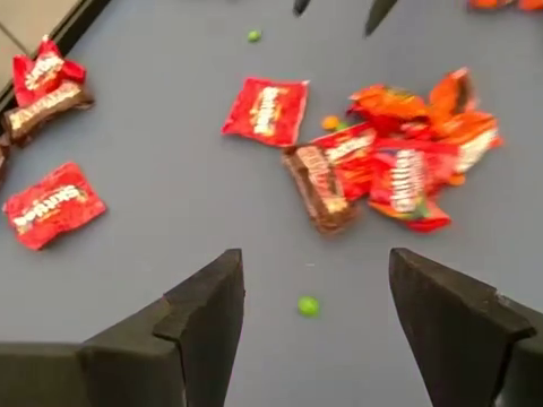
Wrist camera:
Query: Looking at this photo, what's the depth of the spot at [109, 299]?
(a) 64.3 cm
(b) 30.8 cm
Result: b
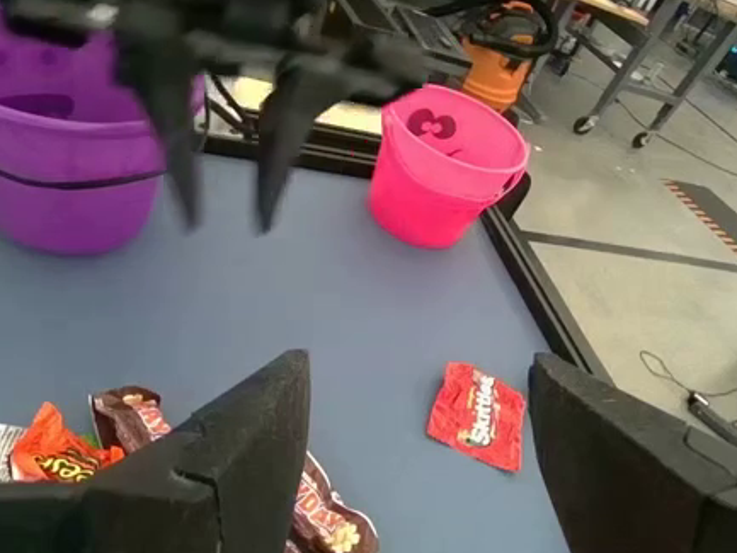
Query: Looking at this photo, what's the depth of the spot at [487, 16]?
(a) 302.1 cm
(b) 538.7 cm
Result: a
